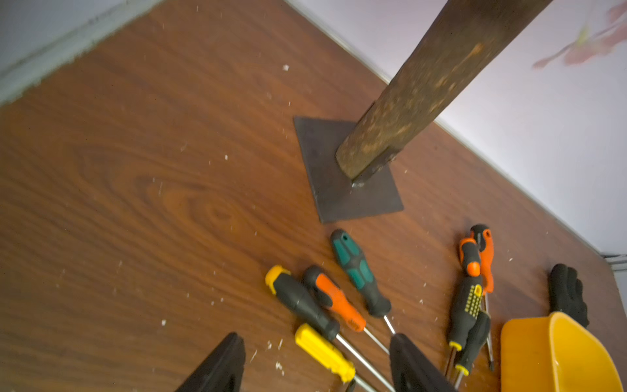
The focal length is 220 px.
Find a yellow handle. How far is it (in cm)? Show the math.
Position in the image: (321, 353)
Edges: (297, 330), (354, 376)
Apparent size = √((354 - 297)² + (376 - 330)²) = 73 px
Real size ≈ 7.3 cm
Distance from the camera = focal length · real size / apparent size = 220 · 7.3 / 73 = 22.0 cm
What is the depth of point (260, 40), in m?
0.34
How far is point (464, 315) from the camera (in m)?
0.29
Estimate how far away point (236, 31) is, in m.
0.33
